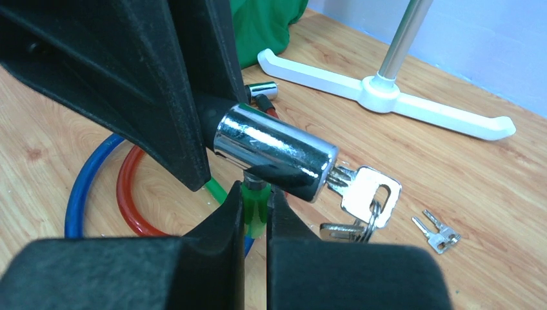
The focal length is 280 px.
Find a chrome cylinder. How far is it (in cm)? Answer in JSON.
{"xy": [282, 154], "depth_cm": 8.8}
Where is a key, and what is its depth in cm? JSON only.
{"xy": [443, 239], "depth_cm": 27.2}
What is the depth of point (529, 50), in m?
0.434
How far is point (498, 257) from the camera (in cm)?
27.2
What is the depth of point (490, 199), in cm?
32.2
